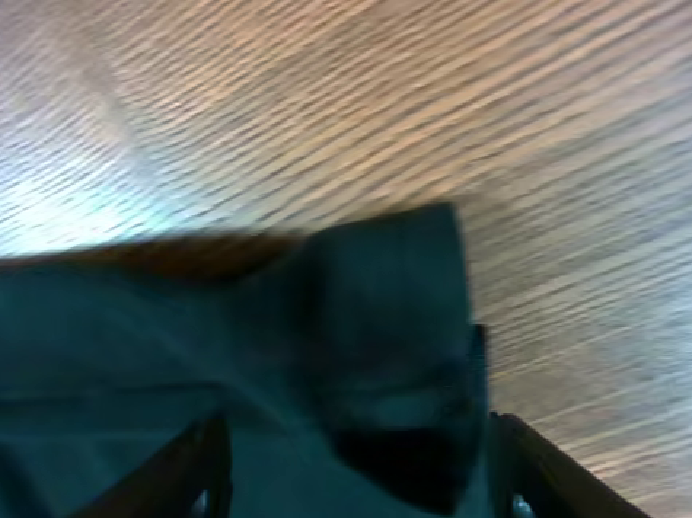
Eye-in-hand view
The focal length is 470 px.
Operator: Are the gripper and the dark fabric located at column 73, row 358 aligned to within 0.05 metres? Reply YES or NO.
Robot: NO
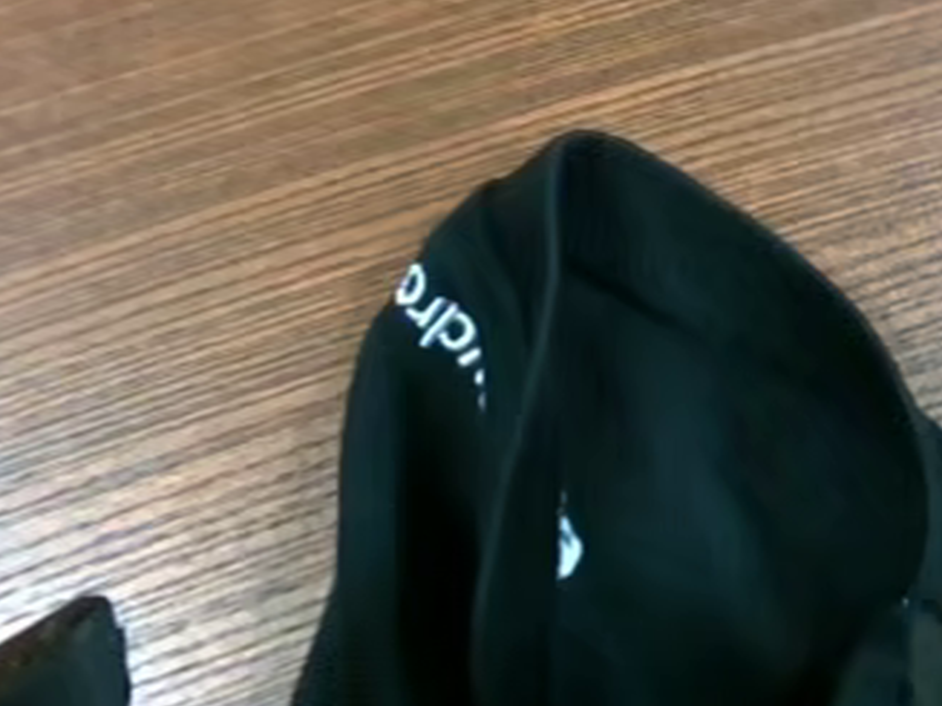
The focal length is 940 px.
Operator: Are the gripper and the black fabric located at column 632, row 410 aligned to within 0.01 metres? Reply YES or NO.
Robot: NO
